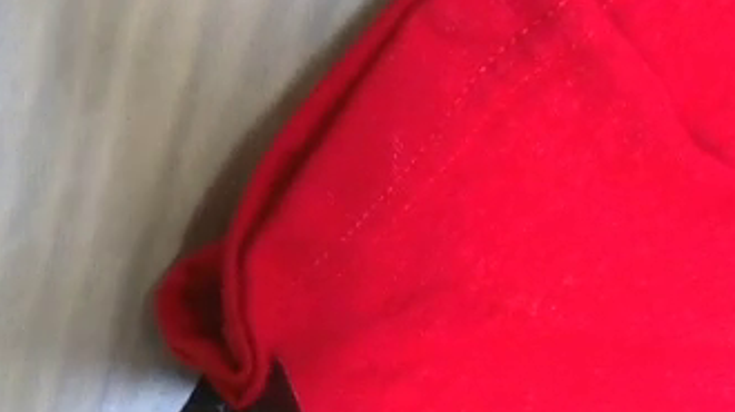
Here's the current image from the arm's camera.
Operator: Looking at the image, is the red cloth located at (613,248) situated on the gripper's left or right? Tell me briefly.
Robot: That's right.
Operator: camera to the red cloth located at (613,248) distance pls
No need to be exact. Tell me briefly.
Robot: It's 15 cm away.
